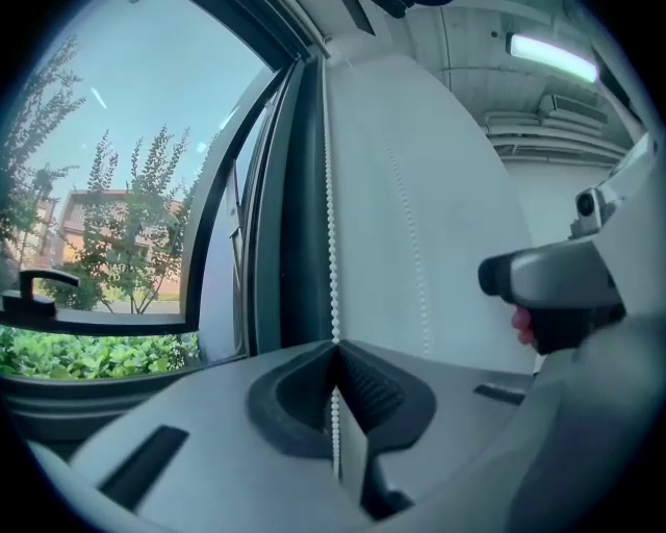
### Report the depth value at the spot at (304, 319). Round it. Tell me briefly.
Around 0.16 m.

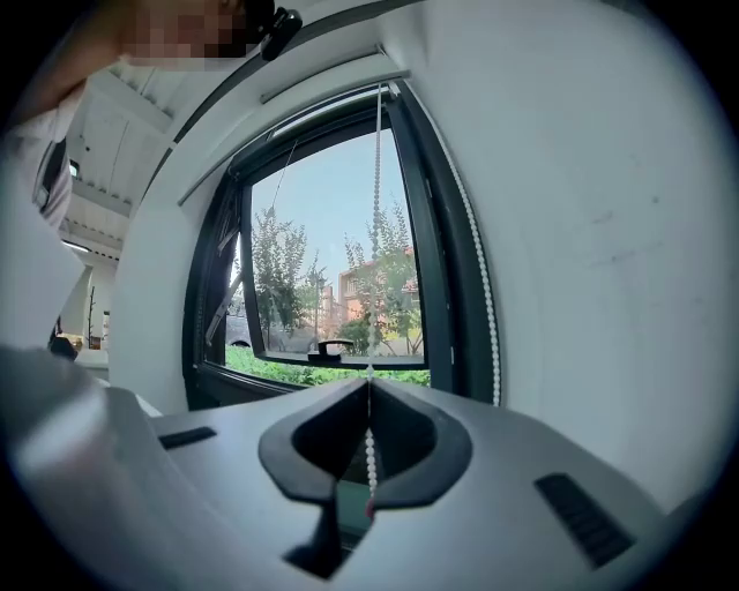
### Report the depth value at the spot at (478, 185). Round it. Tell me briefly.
Around 0.17 m.

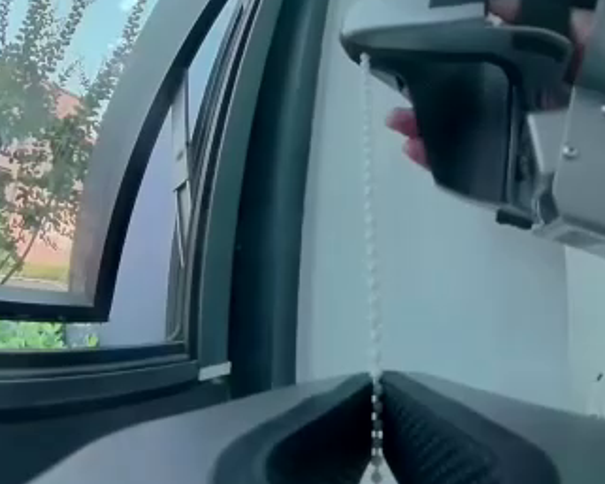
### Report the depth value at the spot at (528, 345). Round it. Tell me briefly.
Around 0.16 m.

